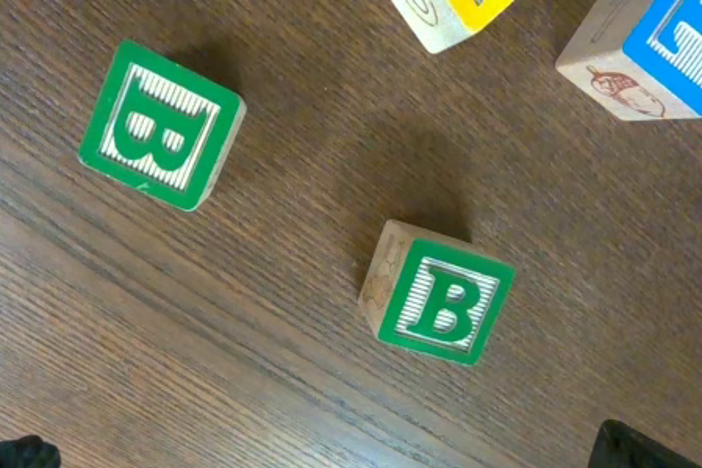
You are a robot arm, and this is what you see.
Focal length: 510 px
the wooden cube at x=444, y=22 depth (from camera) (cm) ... 13
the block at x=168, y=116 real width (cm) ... 3
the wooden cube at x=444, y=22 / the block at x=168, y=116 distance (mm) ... 72
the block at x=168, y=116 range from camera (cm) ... 12
